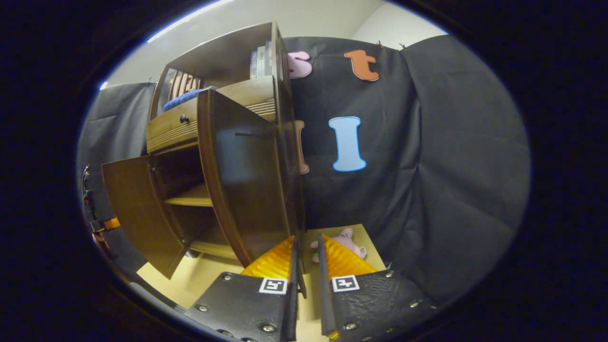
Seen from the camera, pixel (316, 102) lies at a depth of 65.5 centimeters.
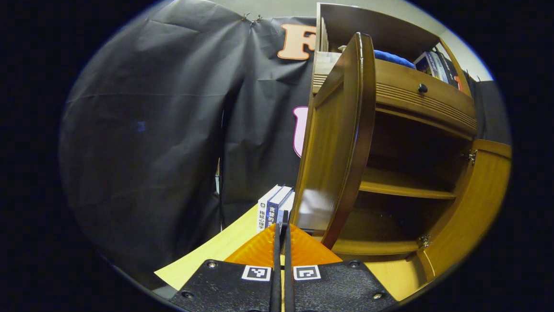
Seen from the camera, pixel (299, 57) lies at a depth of 63.1 centimeters.
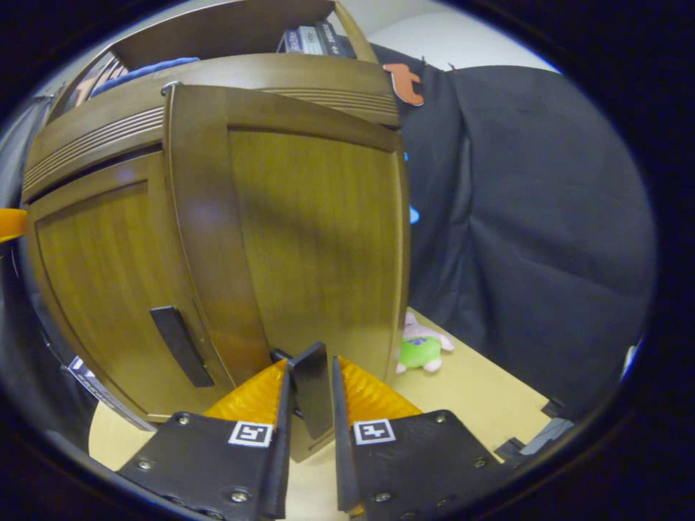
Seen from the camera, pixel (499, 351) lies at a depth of 79.8 centimeters.
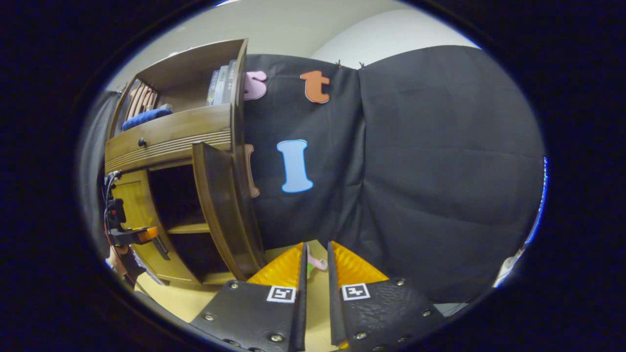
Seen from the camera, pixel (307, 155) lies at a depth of 81.8 centimeters.
